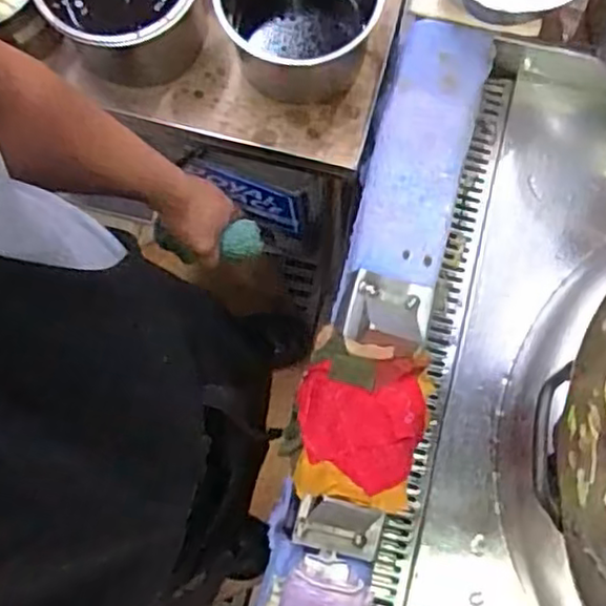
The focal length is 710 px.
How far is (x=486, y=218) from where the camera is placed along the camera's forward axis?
2.446ft

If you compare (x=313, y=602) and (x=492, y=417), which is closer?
(x=313, y=602)

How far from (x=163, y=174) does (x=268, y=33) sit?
23.1 cm

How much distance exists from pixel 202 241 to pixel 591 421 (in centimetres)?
39.1

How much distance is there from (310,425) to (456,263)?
242 mm

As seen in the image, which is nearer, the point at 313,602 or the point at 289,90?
the point at 313,602

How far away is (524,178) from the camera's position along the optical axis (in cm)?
75.3

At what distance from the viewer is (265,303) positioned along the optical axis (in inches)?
57.13

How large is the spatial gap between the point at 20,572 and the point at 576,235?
0.638 metres

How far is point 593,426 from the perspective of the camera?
1.740 feet

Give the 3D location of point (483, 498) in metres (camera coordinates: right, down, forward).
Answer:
(0.180, 0.195, 0.704)

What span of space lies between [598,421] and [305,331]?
3.047ft

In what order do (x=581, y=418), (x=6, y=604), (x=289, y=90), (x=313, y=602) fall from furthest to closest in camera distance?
(x=289, y=90), (x=313, y=602), (x=581, y=418), (x=6, y=604)

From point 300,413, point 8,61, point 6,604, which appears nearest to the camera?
point 6,604

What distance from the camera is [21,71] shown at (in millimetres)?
478

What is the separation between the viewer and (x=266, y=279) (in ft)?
4.653

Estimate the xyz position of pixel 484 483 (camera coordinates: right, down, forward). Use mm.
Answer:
(182, 181, 707)

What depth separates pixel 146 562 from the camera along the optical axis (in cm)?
36.8

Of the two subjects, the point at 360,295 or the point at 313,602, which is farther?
the point at 360,295

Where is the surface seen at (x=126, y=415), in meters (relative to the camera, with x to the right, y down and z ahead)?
(-0.086, 0.055, 0.350)

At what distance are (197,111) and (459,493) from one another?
47.6 cm

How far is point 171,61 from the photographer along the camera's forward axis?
2.477 feet

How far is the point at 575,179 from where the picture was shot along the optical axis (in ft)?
2.487
